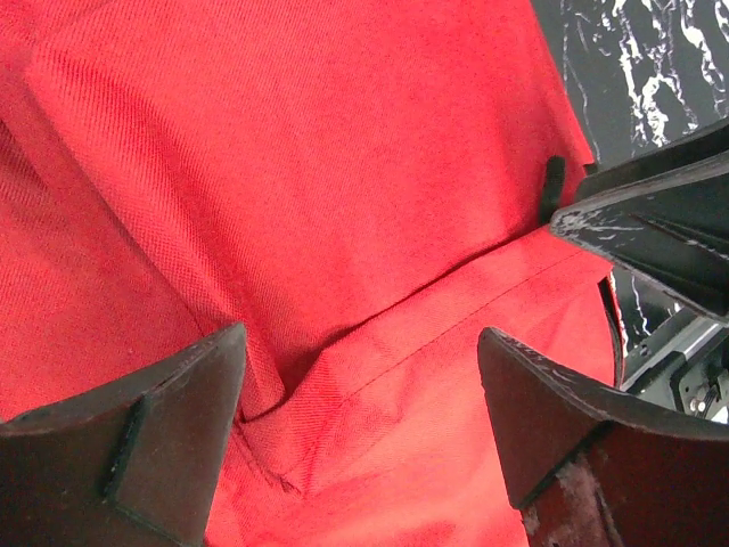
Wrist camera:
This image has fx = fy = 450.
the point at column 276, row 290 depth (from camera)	7.3 inches
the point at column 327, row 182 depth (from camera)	7.6 inches
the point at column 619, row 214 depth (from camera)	7.9 inches
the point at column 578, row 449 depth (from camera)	3.1 inches
